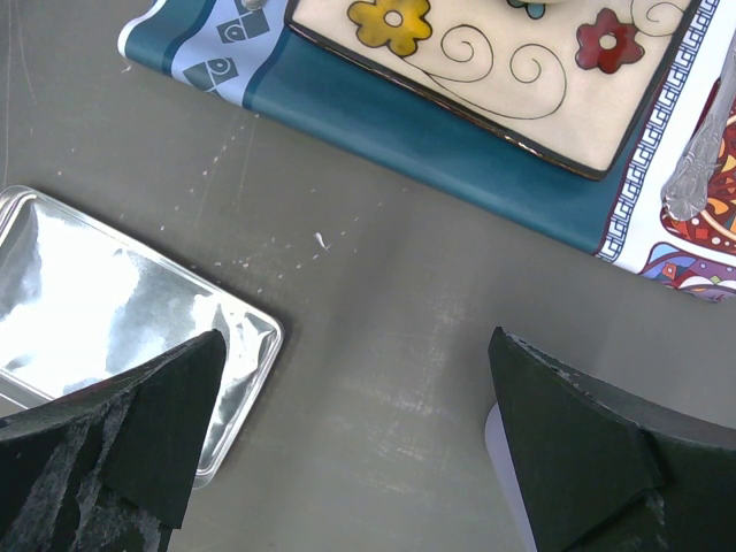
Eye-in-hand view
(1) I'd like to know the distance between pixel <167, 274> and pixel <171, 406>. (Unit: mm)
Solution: 190mm
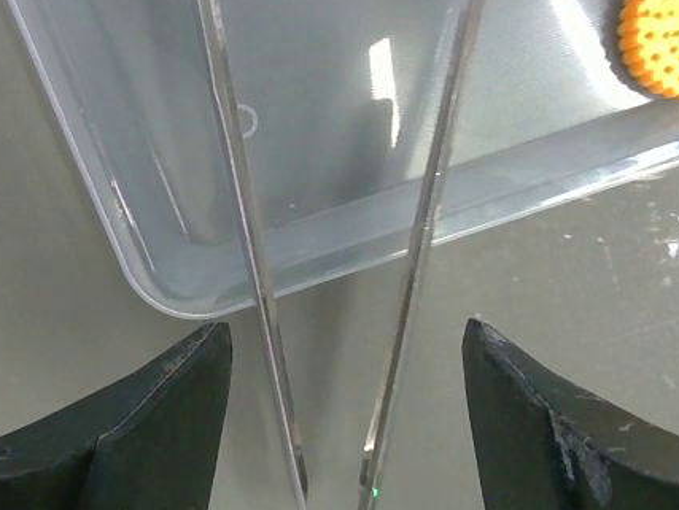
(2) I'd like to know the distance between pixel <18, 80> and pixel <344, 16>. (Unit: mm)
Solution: 109mm
